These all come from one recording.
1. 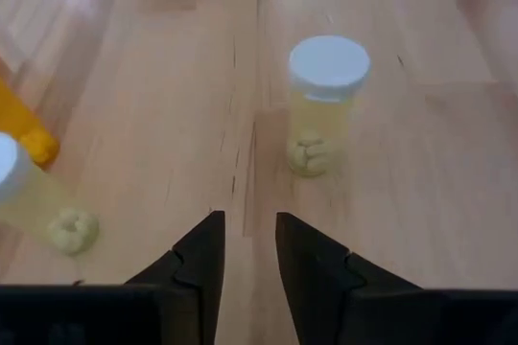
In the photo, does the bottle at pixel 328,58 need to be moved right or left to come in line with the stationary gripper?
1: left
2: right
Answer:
1
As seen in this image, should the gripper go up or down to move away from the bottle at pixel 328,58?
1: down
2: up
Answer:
1
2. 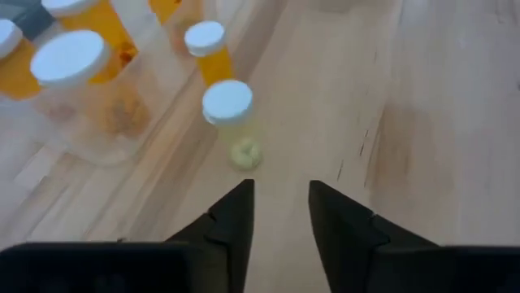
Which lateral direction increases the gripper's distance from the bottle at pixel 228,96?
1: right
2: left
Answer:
1
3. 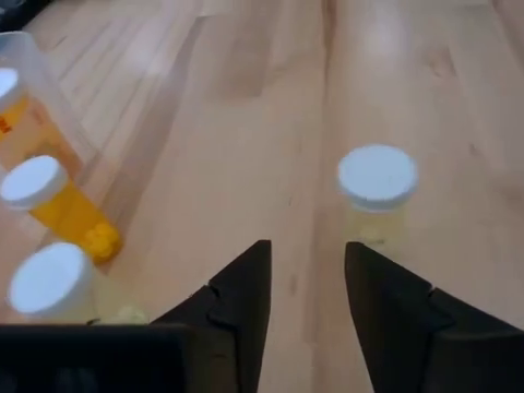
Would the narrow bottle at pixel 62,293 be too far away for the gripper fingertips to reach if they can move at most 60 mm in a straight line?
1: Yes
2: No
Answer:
1
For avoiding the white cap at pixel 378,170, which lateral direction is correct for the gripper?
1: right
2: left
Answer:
2
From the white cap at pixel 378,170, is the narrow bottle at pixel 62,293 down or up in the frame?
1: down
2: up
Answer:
1
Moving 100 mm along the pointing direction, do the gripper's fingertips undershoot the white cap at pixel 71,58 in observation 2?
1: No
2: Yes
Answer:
1
